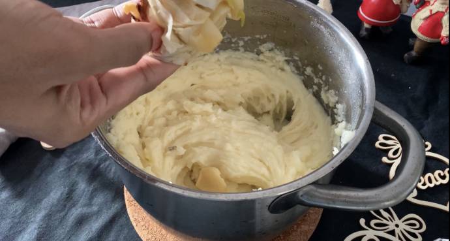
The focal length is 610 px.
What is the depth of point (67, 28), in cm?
31.9
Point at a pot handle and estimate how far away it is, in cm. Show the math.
Position in the image: (374, 194)
Endpoints: (271, 212), (422, 143)
Span in the image = √((422 − 271)² + (212 − 143)²) = 166 px
Actual span ≈ 10.0 cm
Depth = focal length × actual span / span in the image = 610 × 10.0 / 166 = 36.7 cm
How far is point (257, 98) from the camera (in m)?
0.56
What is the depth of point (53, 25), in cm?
31.6
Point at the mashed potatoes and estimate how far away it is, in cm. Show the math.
Position in the image: (227, 126)
Endpoints: (110, 132), (329, 120)
Span in the image = √((329 − 110)² + (132 − 120)²) = 219 px
Actual span ≈ 18.6 cm
Depth = focal length × actual span / span in the image = 610 × 18.6 / 219 = 51.8 cm
